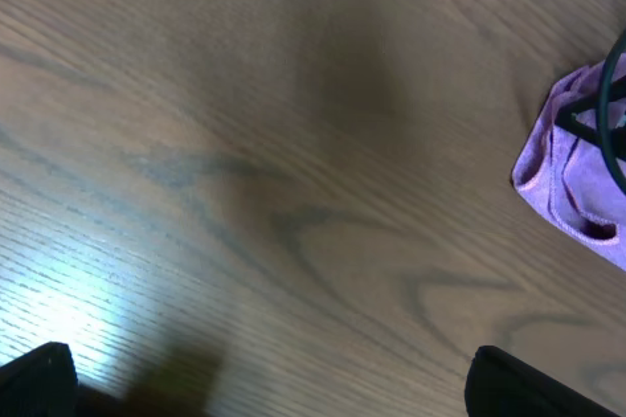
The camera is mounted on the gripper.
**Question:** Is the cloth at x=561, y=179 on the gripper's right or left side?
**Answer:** Right

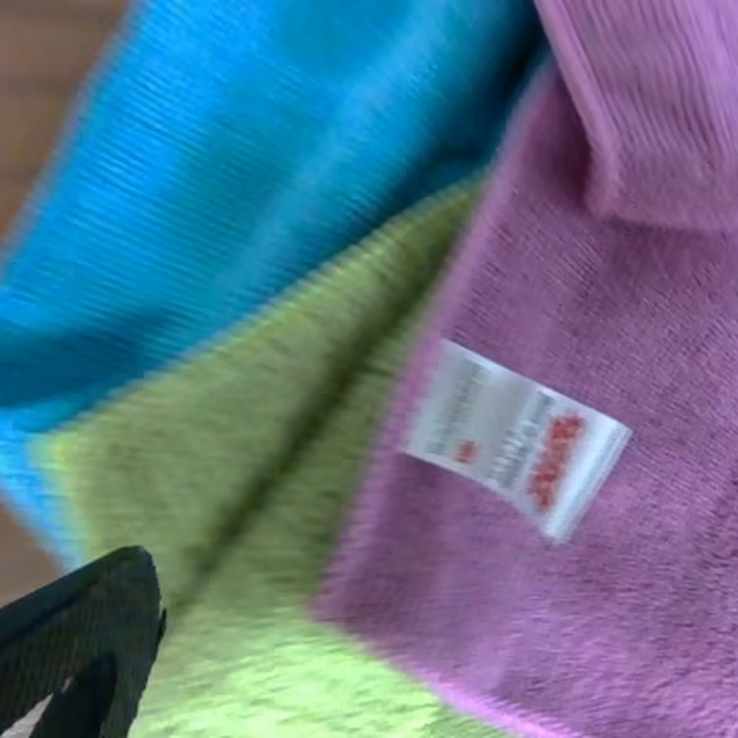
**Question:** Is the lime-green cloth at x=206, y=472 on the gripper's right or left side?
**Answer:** Left

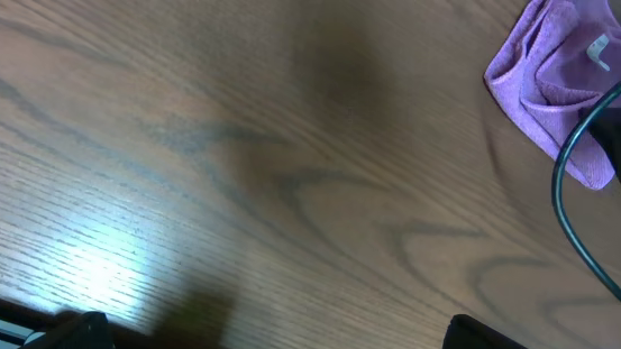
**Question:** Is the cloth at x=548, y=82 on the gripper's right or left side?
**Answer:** Right

